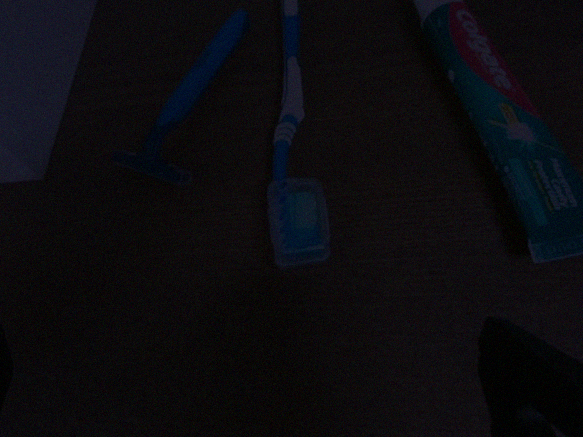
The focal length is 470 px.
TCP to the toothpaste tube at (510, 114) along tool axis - 4.3 in
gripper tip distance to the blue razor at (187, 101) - 6.3 in
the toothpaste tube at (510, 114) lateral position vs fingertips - right: 4.4 in
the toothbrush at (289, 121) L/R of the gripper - right
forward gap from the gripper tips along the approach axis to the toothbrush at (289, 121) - 5.5 in
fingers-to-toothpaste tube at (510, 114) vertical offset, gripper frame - up: 0.6 in
